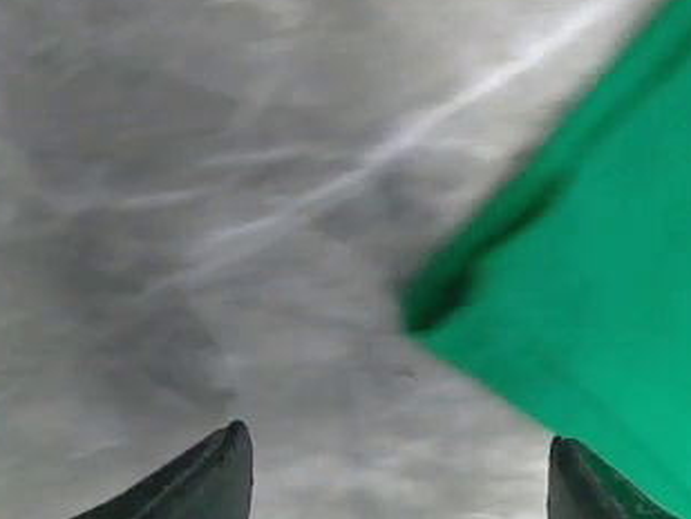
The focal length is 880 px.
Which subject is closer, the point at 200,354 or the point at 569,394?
the point at 200,354

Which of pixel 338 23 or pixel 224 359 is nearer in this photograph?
pixel 338 23

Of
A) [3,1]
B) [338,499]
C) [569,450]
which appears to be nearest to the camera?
[3,1]

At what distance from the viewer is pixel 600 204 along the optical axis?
0.151 m

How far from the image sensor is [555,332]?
166mm

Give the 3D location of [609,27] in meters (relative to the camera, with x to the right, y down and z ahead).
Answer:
(0.040, -0.035, 0.132)

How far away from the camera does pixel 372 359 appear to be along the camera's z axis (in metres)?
0.157

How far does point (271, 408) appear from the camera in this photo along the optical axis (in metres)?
0.157

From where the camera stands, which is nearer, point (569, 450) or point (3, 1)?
point (3, 1)

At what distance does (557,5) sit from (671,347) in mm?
84

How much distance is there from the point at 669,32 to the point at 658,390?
8.3 cm

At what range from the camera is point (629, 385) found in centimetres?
18.1

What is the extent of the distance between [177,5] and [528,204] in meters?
0.065

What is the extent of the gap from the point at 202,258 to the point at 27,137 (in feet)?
0.099

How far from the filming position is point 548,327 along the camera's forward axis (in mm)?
165

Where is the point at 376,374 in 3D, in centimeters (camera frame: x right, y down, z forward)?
(0.6, 2.1, 16.0)

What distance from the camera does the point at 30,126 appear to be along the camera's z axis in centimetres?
11.7

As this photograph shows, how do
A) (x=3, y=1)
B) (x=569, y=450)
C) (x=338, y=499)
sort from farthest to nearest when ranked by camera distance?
(x=338, y=499)
(x=569, y=450)
(x=3, y=1)

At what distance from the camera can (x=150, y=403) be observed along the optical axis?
0.149 metres

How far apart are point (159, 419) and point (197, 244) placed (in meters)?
0.036

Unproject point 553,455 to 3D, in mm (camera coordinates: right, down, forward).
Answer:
(44, 42, 180)

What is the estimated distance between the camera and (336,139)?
130 mm

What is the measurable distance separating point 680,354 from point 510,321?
1.83 inches
